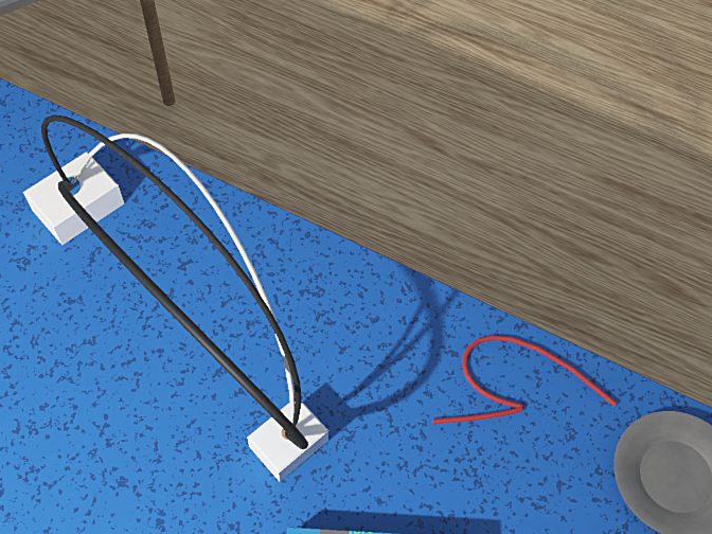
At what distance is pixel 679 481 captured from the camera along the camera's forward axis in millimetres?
1035

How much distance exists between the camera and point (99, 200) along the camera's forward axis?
1.144 m

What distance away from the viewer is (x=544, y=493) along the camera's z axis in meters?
1.027

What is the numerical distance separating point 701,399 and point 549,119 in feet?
2.374

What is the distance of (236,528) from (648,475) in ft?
1.514

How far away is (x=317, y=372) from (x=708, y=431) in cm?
45.2

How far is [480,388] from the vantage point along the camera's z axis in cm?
107.8

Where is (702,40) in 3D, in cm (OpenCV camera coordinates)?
(85.4, -55.7, 228.1)

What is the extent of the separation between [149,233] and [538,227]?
106.3 cm

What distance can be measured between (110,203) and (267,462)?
39.7 centimetres

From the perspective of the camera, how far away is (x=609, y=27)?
229.2cm

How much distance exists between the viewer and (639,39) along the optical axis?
7.465 feet

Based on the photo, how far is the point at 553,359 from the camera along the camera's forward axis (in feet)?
3.610

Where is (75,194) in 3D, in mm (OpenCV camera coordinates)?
(-347, -90, 1138)

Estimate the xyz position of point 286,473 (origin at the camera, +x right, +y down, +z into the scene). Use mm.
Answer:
(-76, 227, 1014)

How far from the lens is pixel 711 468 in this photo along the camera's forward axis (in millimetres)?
1043

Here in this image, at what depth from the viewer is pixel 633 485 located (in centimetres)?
102.4
